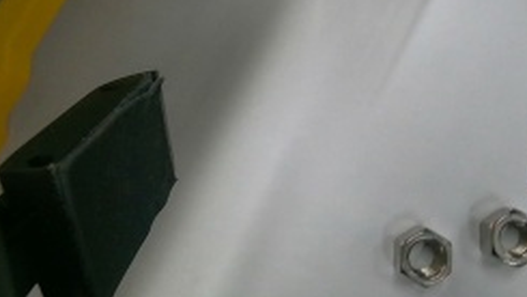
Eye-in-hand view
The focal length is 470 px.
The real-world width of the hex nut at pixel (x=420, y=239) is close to 0.9 inches.
